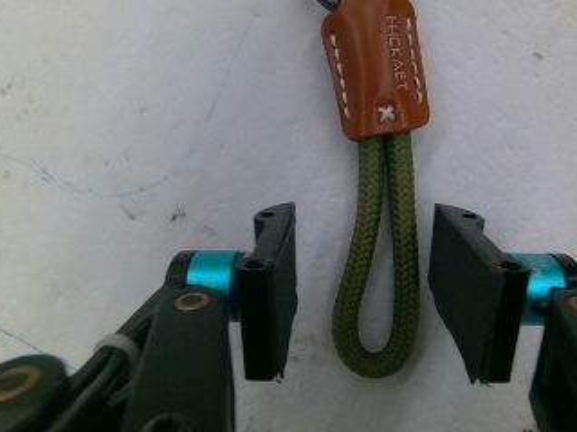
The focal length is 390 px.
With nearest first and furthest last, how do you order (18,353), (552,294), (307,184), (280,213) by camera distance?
(552,294)
(280,213)
(307,184)
(18,353)

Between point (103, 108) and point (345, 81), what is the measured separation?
2.93 inches

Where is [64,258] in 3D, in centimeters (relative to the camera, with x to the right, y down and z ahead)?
(-7.0, 1.3, 13.1)

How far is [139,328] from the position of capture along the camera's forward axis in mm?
70

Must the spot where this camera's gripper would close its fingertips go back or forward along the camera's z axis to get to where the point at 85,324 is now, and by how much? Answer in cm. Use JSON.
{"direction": "forward", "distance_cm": 2.0}

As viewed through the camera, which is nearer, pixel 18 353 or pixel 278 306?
pixel 278 306

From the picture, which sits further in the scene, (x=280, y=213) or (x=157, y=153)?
(x=157, y=153)

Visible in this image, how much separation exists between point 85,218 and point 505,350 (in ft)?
0.398

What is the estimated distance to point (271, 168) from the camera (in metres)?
0.116

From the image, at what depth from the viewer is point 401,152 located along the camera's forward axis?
0.325 ft

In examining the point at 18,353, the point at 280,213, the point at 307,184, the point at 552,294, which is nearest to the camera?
the point at 552,294

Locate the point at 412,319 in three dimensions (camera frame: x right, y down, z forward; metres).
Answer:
(0.034, 0.028, 0.104)

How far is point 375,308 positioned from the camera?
11.4cm

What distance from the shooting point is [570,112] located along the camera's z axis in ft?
0.325

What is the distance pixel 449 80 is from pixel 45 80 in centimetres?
12.0

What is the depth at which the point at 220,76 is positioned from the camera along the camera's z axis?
116 mm

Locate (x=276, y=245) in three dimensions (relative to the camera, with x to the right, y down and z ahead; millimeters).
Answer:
(-2, 6, 77)

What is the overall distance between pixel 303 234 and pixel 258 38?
0.190ft

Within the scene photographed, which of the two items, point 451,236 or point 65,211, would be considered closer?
point 451,236

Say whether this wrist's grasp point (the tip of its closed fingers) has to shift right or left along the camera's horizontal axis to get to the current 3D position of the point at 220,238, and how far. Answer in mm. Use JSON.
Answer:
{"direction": "left", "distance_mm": 41}

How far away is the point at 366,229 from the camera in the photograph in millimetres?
104

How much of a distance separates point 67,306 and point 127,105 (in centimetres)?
6.7

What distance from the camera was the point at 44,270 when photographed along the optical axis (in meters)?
0.132

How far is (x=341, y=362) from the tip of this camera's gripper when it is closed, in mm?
38

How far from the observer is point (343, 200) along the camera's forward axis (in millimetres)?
113

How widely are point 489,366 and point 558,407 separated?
0.039 ft

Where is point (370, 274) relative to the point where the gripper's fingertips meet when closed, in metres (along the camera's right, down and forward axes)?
(0.003, 0.010, 0.001)
